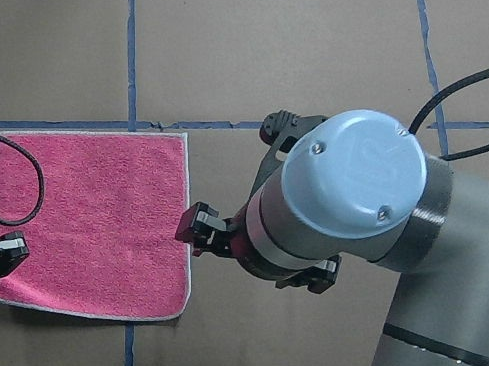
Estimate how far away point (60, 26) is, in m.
0.95
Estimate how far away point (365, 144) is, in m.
0.42
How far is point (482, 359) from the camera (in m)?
0.43
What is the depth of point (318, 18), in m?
0.96
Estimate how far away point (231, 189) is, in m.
0.86
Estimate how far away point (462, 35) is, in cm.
94.3
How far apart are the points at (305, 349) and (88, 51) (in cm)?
47.2
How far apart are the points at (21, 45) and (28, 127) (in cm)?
12.4
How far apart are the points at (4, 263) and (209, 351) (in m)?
0.25
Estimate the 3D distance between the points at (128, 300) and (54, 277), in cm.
9.1
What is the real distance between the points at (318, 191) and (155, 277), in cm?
42.9
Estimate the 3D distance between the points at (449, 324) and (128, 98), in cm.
56.1
